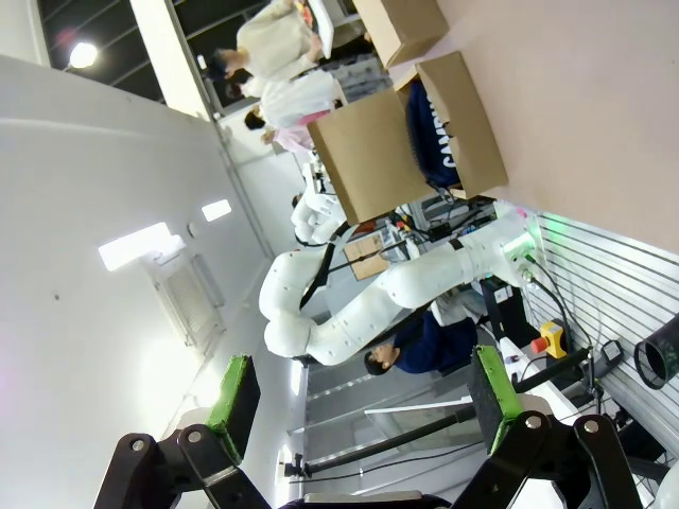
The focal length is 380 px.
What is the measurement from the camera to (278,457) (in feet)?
11.098

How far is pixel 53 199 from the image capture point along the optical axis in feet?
5.841

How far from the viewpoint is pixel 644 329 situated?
53.2cm

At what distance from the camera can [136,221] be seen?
263.6 cm

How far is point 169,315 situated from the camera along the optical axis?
8.572 feet

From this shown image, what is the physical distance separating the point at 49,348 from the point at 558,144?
200.1 centimetres

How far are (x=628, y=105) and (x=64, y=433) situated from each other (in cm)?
203.0

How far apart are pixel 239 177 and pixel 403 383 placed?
3.699 m

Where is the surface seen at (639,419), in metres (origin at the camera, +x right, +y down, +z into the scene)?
(0.621, 0.326, 0.582)

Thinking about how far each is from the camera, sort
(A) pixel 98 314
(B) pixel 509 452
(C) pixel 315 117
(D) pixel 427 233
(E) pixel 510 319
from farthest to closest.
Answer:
(C) pixel 315 117 > (D) pixel 427 233 > (E) pixel 510 319 > (A) pixel 98 314 > (B) pixel 509 452

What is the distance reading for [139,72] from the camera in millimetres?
4575

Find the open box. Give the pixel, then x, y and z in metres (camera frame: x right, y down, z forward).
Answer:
[467, 127], at (0.210, -0.222, 0.591)

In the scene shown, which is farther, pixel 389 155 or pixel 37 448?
pixel 37 448

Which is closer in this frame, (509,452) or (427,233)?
(509,452)

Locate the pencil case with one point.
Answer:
(434, 132)

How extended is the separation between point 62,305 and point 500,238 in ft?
6.455

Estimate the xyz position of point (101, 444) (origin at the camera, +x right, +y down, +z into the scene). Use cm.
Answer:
(-116.0, 88.8, 148.3)

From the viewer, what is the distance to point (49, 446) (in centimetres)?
117.1

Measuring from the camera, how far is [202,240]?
12.118 feet
